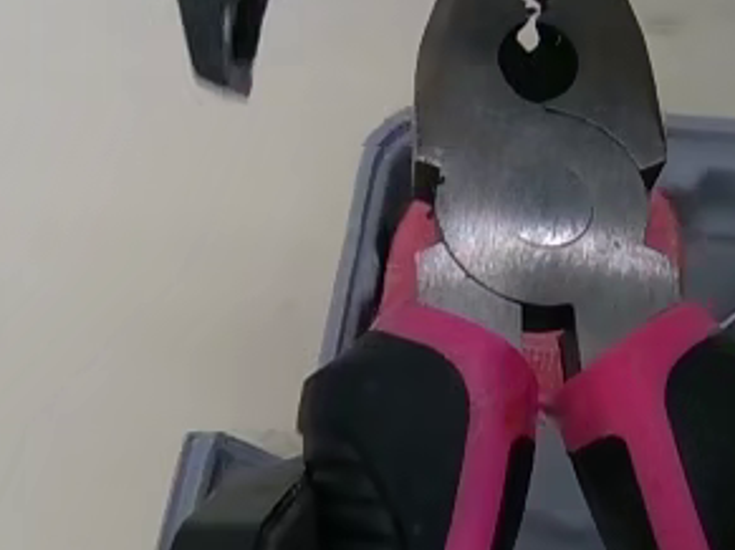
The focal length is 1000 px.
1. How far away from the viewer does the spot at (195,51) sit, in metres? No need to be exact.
0.08 metres
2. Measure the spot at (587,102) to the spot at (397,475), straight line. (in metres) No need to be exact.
0.05 metres
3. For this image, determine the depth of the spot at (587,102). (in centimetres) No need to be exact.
11 centimetres
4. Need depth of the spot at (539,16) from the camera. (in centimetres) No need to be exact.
11 centimetres
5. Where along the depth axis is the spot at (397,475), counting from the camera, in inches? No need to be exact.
3 inches
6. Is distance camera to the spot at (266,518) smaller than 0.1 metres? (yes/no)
yes
